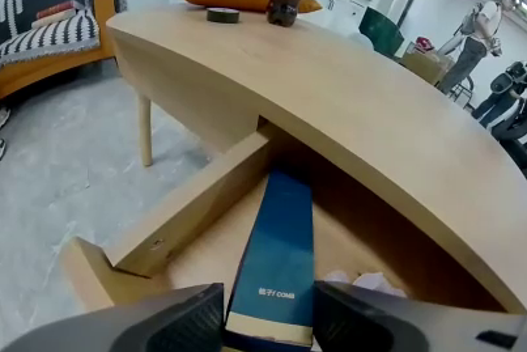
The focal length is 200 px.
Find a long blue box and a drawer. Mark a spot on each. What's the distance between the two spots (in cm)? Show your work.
Long blue box: at (283, 246), depth ≈ 10.8 cm
Drawer: at (156, 236), depth ≈ 11.3 cm
Difference across the image ≈ 7.8 cm
Depth difference = 11.3 − 10.8 = 0.5 cm
Straight-line distance = √(difference across the image² + depth difference²) = √(7.8² + 0.5²) = 7.8 cm
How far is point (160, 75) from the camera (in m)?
0.208
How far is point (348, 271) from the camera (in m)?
0.161
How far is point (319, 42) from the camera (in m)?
0.283
